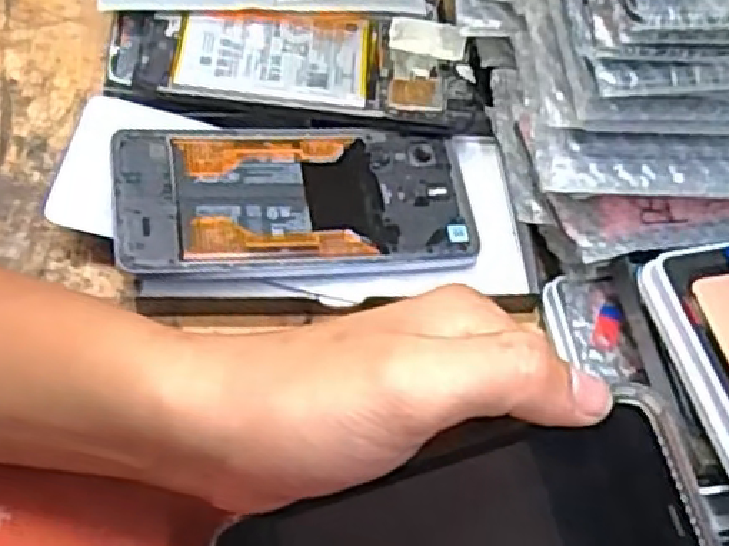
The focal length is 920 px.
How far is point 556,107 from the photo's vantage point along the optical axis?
373mm

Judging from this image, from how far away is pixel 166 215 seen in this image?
0.39m

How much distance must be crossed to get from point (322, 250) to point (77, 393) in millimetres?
148

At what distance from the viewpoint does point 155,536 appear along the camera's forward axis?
337 mm

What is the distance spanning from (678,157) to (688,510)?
0.18 meters

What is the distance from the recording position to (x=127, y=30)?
1.493ft

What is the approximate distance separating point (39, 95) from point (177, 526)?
0.23 m

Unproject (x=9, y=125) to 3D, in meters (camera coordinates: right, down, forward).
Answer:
(-0.172, -0.072, 0.434)

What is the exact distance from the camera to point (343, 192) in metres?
0.42

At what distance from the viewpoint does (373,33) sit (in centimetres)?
46.7

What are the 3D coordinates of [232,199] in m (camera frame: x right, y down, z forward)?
(-0.059, -0.033, 0.405)

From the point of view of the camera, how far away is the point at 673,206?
0.39m

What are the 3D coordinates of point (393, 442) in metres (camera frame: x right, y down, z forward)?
(0.007, 0.045, 0.246)

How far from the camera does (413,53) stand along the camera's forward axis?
0.46 meters

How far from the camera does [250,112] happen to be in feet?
1.41
